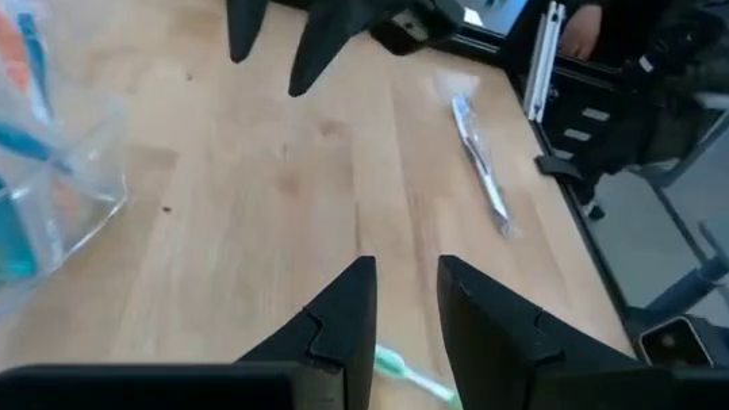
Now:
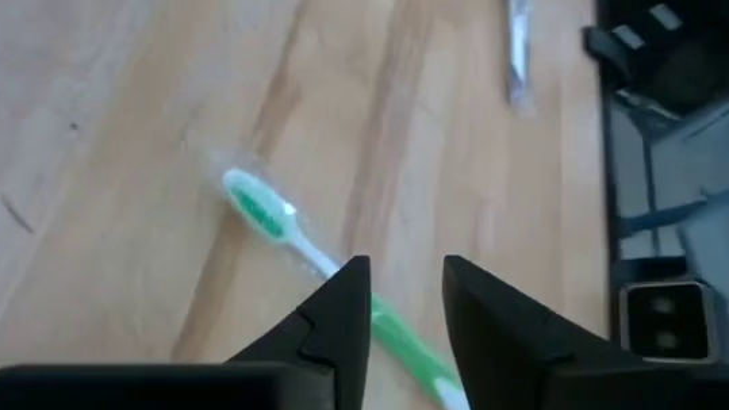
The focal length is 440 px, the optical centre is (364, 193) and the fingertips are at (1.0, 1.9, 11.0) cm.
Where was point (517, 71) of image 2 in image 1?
[500, 212]
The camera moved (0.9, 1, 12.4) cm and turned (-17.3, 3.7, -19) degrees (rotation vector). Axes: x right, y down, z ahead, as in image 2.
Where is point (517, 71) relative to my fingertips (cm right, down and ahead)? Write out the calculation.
Match in image 1: (500, 212)
Lens distortion: small
Without the rotation = (500, 212) rotated by (17.3, -3.7, 19) degrees = (480, 119)
Disparity in y = 119 - 71 = 48 px
Pixels from centre = 119 - 193 = -74 px
Depth = (focal length · move down - pixels from centre · move ahead) / disparity = (440 · 1 - (-74) · 12.4) / 48 = (440 - (-917.6)) / 48 = 1357.6 / 48 = 28.3 cm
Right of the camera = (x - centre x) · depth / focal length = (517 - 364) · 28.3 / 440 = 9.8 cm
Down from the camera = (y - centre y) · depth / focal length = (71 - 193) · 28.3 / 440 = -7.8 cm
Offset = (right, down, depth) - fingertips = (9.8, -7.8, 28.3) - (1.0, 1.9, 11.0) = (8.8, -9.7, 17.3) cm
Would the fingertips close on that exact spot? no
